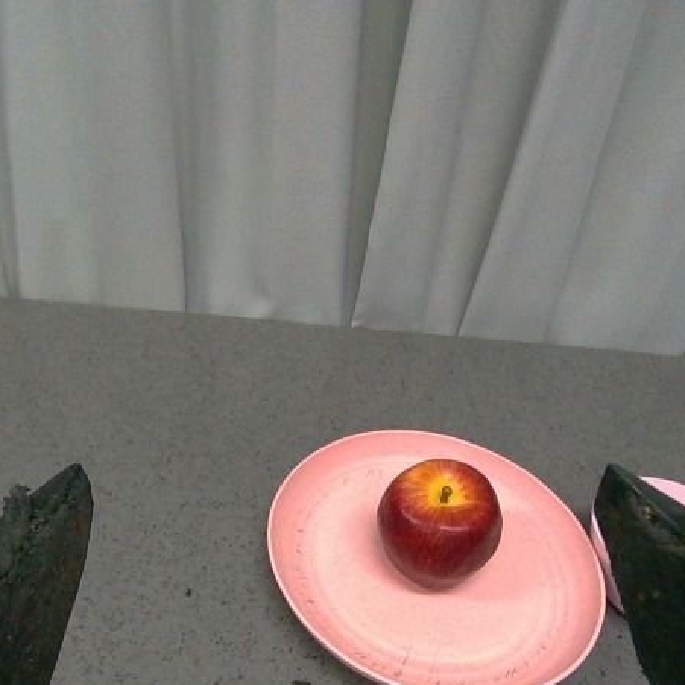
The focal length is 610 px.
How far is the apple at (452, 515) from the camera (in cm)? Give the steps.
Real size ≈ 8.0 cm
Edges: (384, 549), (496, 494)
Size in the image = sqrt((496 - 384)^2 + (549 - 494)^2) = 125 px
Depth = focal length * real size / size in the image = 610 * 8.0 / 125 = 39.0 cm
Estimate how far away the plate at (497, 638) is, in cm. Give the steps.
Real size ≈ 22.3 cm
Edges: (279, 489), (591, 646)
Size in the image = sqrt((591 - 279)^2 + (646 - 489)^2) = 349 px
Depth = focal length * real size / size in the image = 610 * 22.3 / 349 = 39.0 cm
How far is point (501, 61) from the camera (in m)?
0.562
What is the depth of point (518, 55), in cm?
55.9
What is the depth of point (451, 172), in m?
0.619
